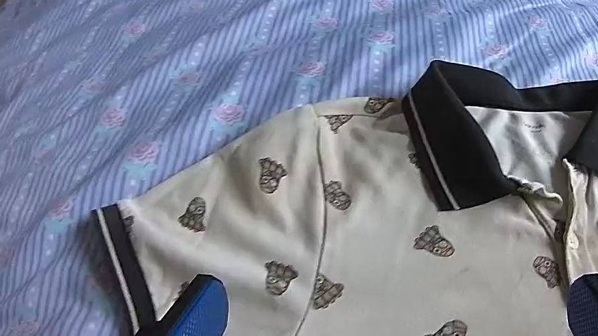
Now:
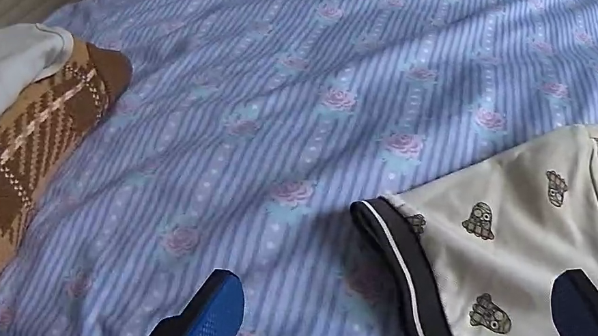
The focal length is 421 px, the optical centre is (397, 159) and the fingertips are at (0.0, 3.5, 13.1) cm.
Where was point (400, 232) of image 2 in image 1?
[116, 233]
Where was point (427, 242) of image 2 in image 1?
[134, 239]
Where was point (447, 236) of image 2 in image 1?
[149, 233]
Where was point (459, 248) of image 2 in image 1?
[157, 244]
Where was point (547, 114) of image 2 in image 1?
[290, 97]
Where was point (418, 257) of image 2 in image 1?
[128, 253]
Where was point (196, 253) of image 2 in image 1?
[7, 264]
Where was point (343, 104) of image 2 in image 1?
[116, 121]
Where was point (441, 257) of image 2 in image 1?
[142, 253]
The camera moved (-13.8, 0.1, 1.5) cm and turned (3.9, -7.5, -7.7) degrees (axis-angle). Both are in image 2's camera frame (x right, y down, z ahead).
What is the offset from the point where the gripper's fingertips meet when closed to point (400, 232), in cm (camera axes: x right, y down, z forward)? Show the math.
In image 1: (116, 233)
Lens distortion: too large to triangulate
Depth by eye: about 19.7 cm
Right of the camera = (x - centre x) * depth / focal length = (400 - 397) * 19.7 / 421 = 0.1 cm
Down from the camera = (y - centre y) * depth / focal length = (232 - 159) * 19.7 / 421 = 3.4 cm
Offset = (right, down, depth) - fingertips = (0.1, 3.4, 19.7) - (0.0, 3.5, 13.1) = (0.1, -0.1, 6.6) cm
Would closing now pinch that exact spot? no
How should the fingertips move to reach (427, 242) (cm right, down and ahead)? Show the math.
In image 1: (134, 239)
Lens distortion: too large to triangulate
Depth by eye: about 19.8 cm
Right of the camera = (x - centre x) * depth / focal length = (427 - 397) * 19.8 / 421 = 1.4 cm
Down from the camera = (y - centre y) * depth / focal length = (242 - 159) * 19.8 / 421 = 3.9 cm
Offset = (right, down, depth) - fingertips = (1.4, 3.9, 19.8) - (0.0, 3.5, 13.1) = (1.4, 0.4, 6.7) cm
Would closing now pinch that exact spot? no
